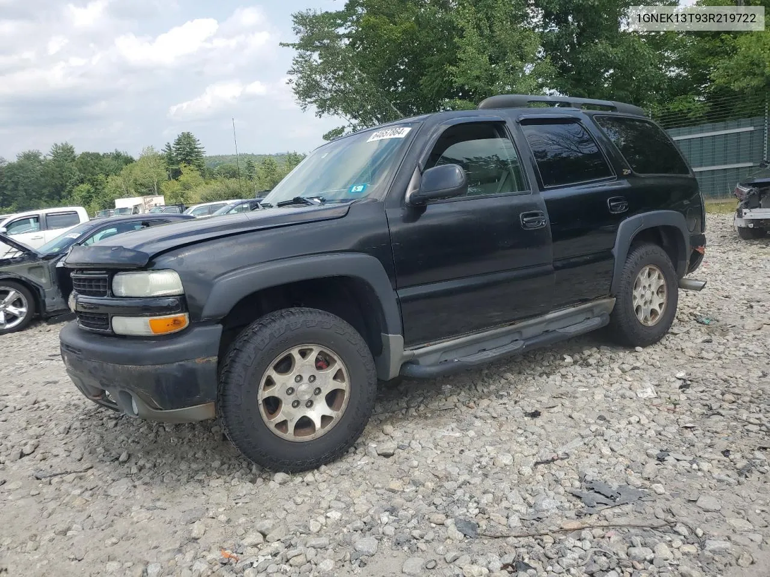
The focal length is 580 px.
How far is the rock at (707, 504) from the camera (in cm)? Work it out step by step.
Edges: (696, 503), (721, 503)
True span ≈ 11.0 cm
Apparent span = 721 - 696 = 25 px
Distance = focal length · true span / apparent span = 580 · 11.0 / 25 = 255.2 cm
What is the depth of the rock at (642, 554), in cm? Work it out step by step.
Edges: (627, 553), (653, 553)
True span ≈ 10.3 cm
Apparent span = 653 - 627 = 26 px
Distance = focal length · true span / apparent span = 580 · 10.3 / 26 = 229.8 cm
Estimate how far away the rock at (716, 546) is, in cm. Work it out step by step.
Edges: (704, 545), (732, 546)
True span ≈ 10.8 cm
Apparent span = √((732 - 704)² + (546 - 545)²) = 28 px
Distance = focal length · true span / apparent span = 580 · 10.8 / 28 = 223.7 cm
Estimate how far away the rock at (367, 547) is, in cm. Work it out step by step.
Edges: (353, 546), (378, 546)
True span ≈ 10.4 cm
Apparent span = 378 - 353 = 25 px
Distance = focal length · true span / apparent span = 580 · 10.4 / 25 = 241.3 cm
